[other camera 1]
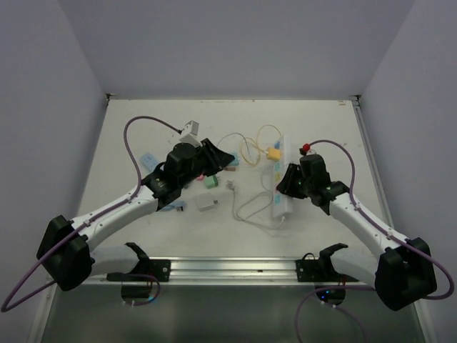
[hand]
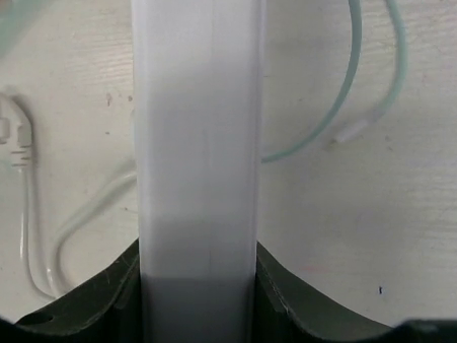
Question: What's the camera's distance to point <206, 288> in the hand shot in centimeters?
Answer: 9.8

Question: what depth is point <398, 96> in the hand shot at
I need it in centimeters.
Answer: 18.7

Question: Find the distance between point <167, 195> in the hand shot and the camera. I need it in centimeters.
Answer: 9.1

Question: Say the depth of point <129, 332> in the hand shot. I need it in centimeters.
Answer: 8.9

